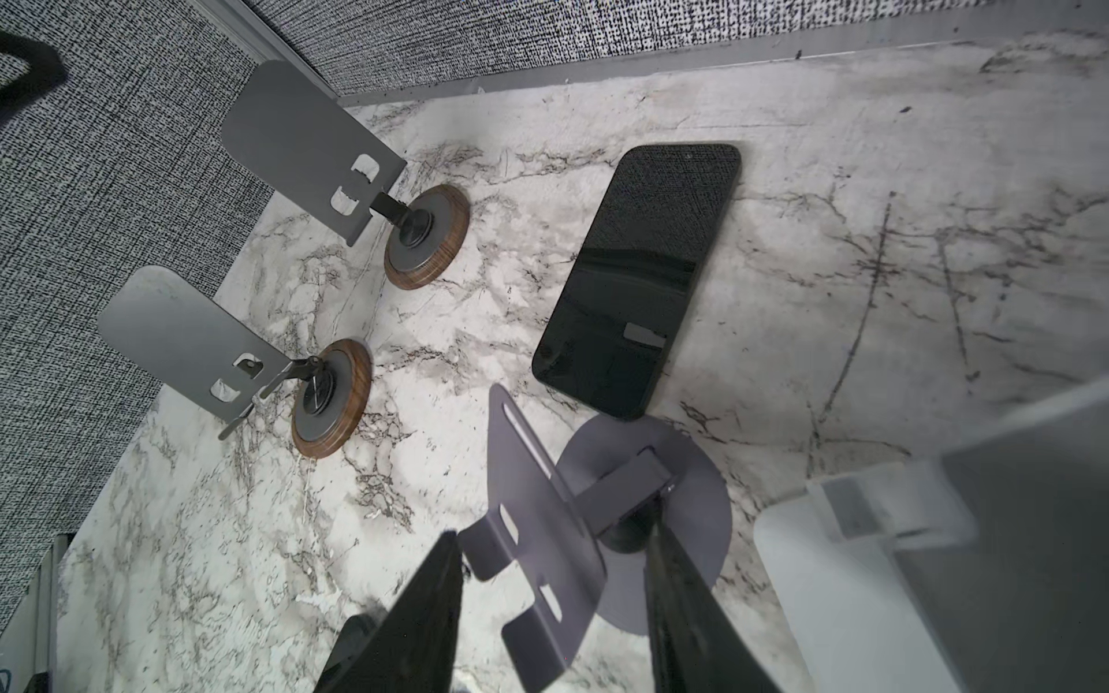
**How many centimeters is the black phone from the camera along each axis? The axes are x right, y down, z forward; give signed x, y, z.**
(5.3, -2.5, 20.7)

